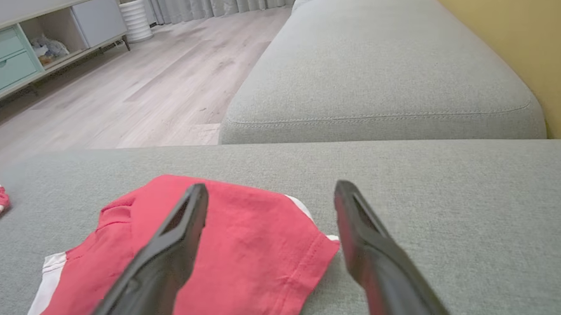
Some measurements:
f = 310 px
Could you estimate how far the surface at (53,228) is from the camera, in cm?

That's 33.0 cm.

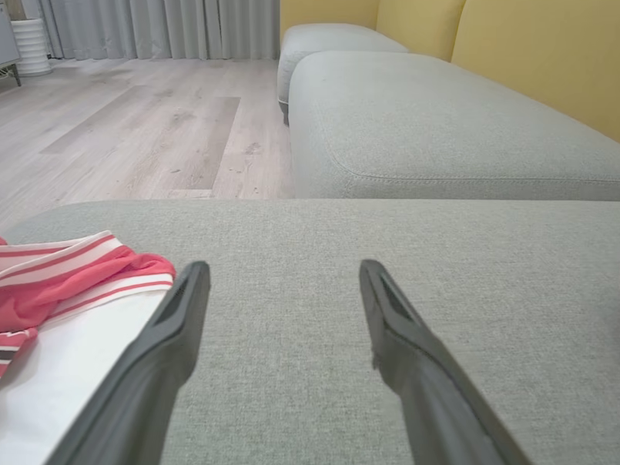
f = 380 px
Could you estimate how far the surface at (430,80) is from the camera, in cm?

That's 96.2 cm.

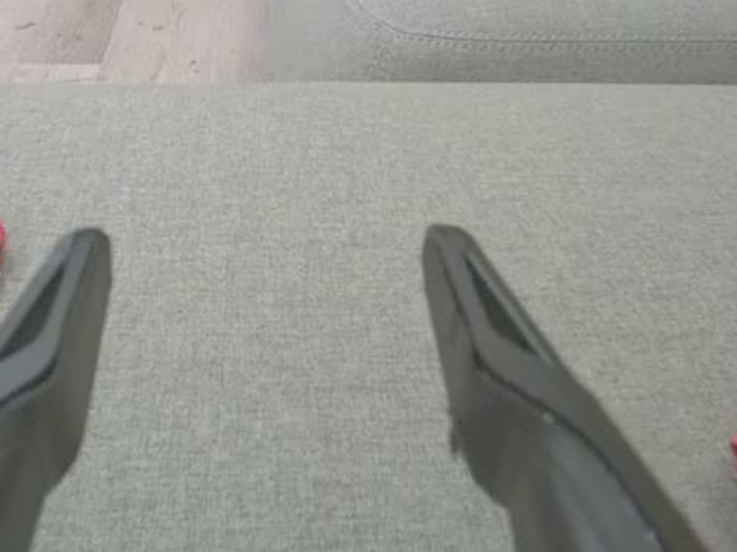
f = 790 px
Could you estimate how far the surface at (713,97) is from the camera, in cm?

That's 40.3 cm.

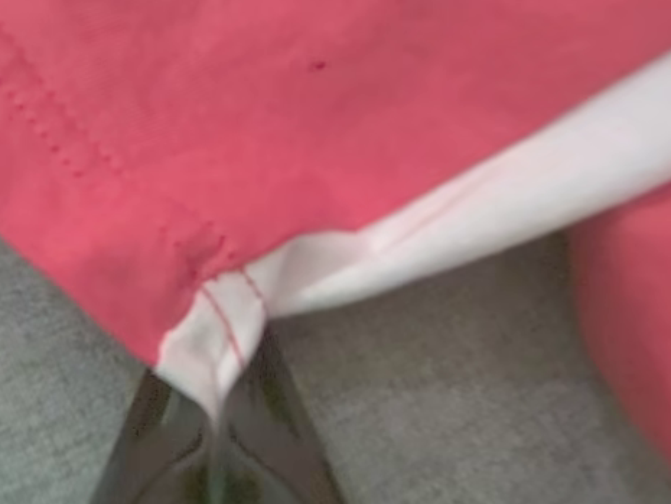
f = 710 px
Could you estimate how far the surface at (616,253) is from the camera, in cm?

That's 9.0 cm.

